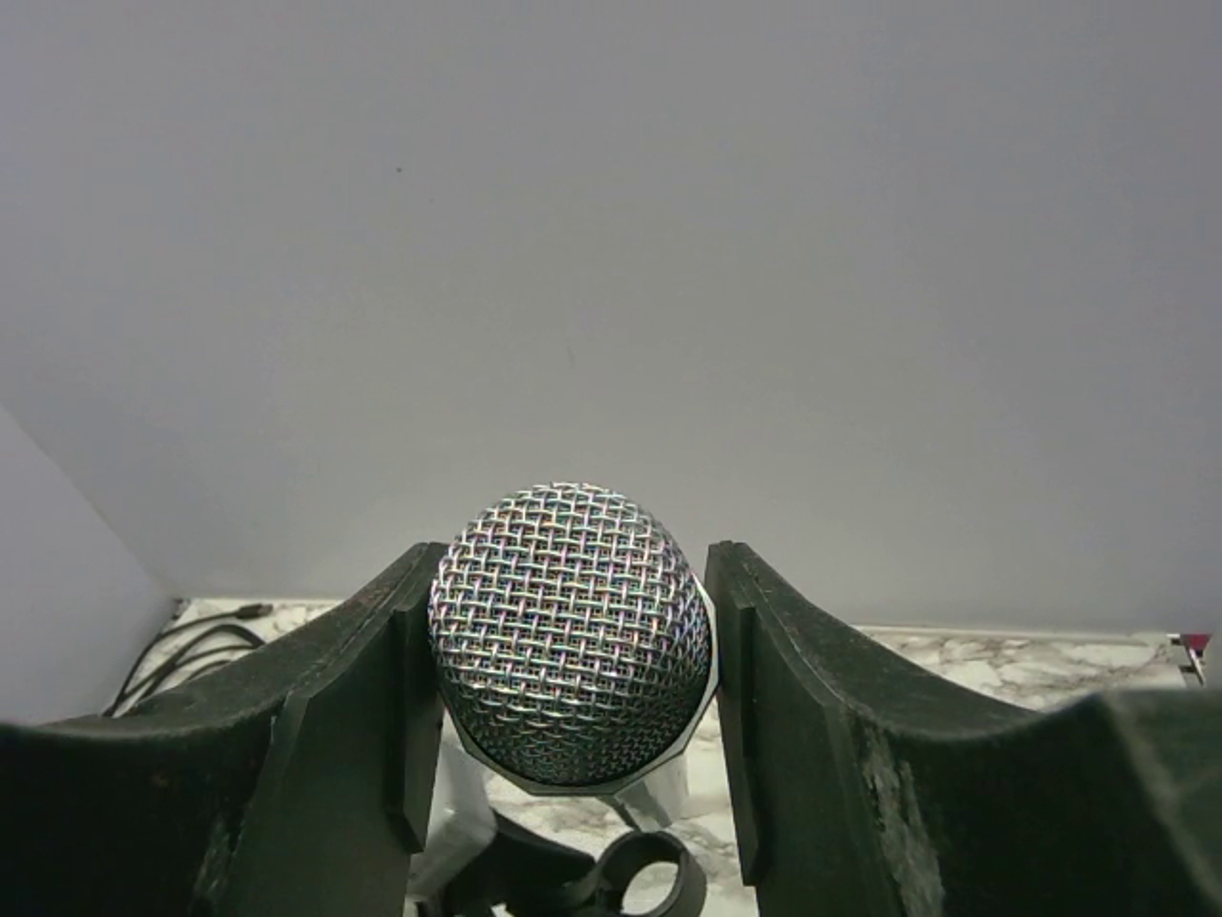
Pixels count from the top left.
**Question:** Determine the physical width of the microphone at (569, 616). Answer in millimeters.
**Answer:** Approximately 46 millimeters

**Question:** camera to the microphone at (569, 616) distance pls
Answer in millimeters.
**Answer:** Approximately 108 millimeters

